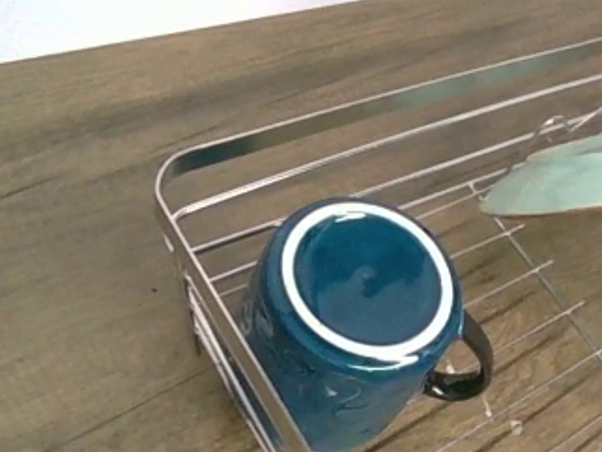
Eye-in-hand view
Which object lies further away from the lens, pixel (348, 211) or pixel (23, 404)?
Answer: Pixel (23, 404).
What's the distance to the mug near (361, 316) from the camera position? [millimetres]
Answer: 276 mm.
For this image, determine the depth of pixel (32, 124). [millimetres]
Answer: 441 mm.
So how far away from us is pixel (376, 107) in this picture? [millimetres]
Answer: 358 mm.
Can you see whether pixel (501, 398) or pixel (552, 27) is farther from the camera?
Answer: Pixel (552, 27).
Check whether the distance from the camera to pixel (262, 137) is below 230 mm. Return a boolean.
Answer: False
